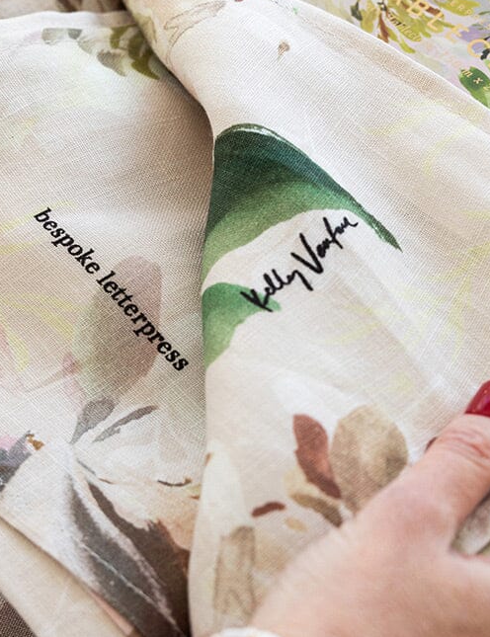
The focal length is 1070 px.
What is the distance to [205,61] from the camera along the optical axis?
1.56 feet

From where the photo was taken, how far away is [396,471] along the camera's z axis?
15.9 inches

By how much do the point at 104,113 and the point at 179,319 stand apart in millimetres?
108

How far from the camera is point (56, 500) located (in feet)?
1.38

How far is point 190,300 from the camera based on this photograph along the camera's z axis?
465mm

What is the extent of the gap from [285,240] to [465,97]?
0.12 metres

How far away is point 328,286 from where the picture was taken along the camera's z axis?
1.40 feet

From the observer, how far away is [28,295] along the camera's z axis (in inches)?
18.1

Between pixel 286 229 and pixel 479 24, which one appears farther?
pixel 479 24

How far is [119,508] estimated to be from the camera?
42 cm

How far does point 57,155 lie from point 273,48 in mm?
109

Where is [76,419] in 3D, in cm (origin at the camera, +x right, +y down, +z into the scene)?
(-7, 4, 44)

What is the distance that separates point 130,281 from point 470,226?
145 mm

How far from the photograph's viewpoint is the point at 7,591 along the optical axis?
0.41 metres

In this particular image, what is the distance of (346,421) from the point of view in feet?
1.33

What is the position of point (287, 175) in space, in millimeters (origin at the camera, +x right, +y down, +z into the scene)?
(18, -59, 442)

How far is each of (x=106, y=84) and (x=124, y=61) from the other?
0.08 feet

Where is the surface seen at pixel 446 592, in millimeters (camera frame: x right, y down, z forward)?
(67, 91, 367)

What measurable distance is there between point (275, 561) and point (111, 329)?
0.41 ft

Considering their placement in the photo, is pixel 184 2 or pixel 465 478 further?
pixel 184 2

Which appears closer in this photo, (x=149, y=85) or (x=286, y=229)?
(x=286, y=229)
